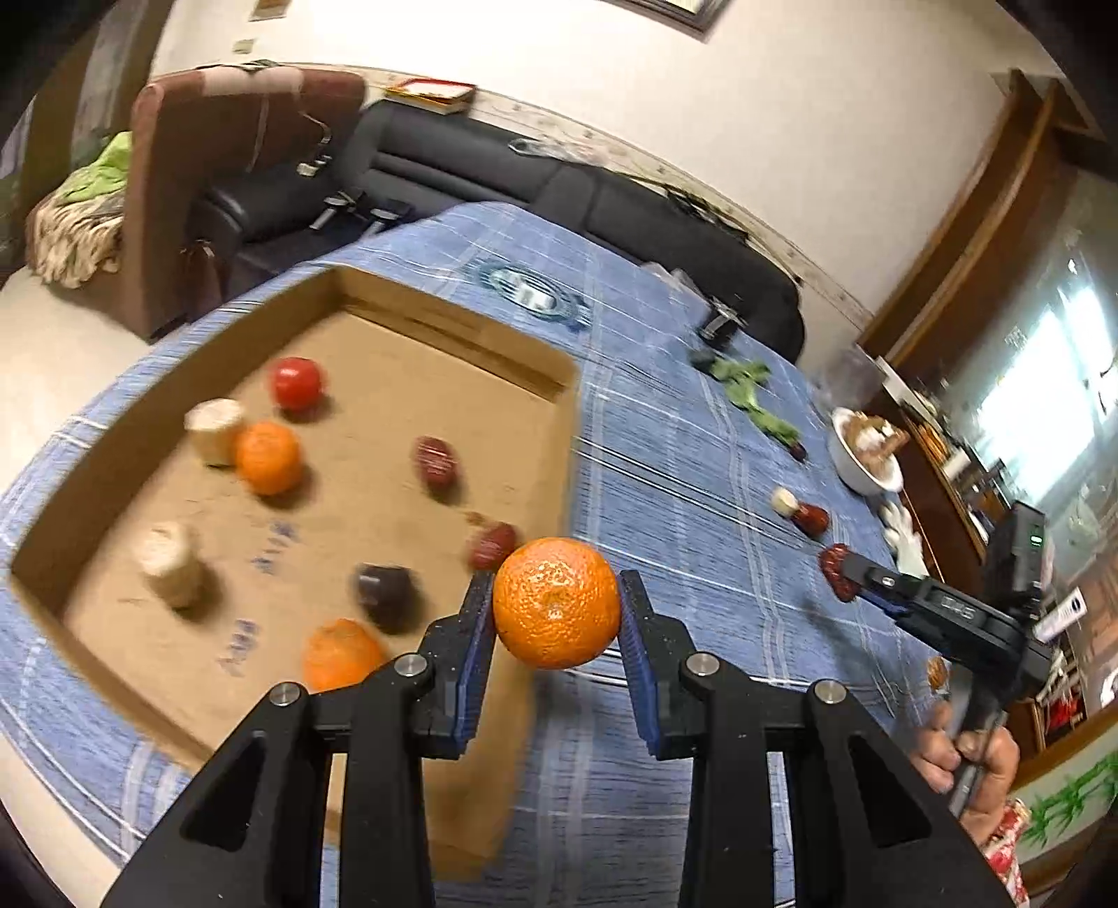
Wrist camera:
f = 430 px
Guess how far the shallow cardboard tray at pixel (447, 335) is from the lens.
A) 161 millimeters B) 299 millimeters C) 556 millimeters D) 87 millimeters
B)
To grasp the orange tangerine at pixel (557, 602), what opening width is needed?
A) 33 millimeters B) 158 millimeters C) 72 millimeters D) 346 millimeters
A)
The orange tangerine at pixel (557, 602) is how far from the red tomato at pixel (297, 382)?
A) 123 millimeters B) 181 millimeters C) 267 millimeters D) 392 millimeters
B)
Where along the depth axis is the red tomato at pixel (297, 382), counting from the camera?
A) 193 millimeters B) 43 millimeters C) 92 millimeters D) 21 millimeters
A)
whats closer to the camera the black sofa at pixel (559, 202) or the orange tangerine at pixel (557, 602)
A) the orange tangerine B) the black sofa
A)
